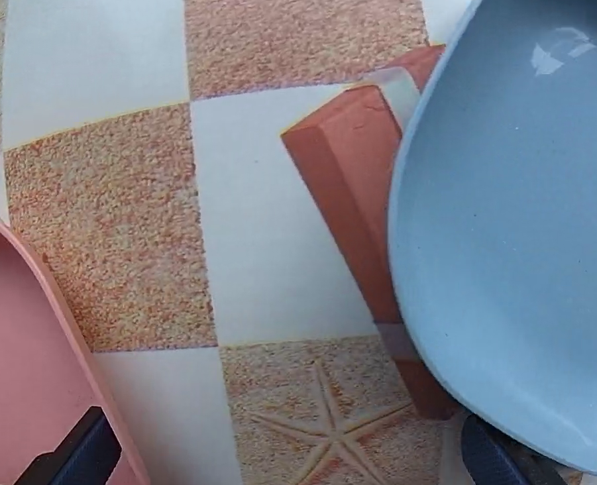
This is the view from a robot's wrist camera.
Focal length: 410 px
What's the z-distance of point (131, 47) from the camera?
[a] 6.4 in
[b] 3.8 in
[b]
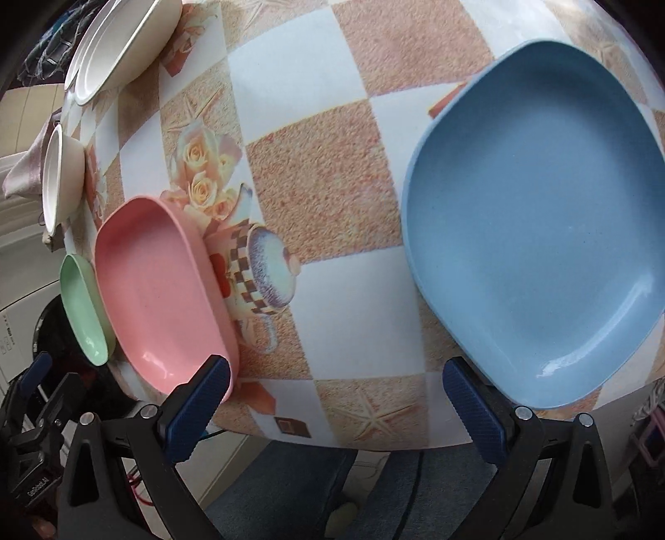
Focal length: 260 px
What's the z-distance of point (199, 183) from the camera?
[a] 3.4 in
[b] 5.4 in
[b]
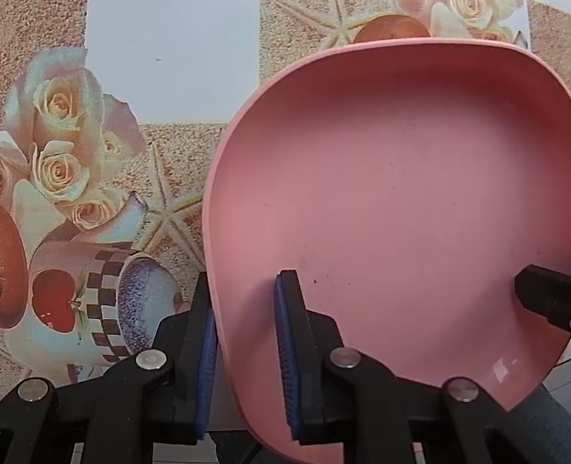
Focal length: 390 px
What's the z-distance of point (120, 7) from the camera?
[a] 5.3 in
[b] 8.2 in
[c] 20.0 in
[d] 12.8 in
[a]
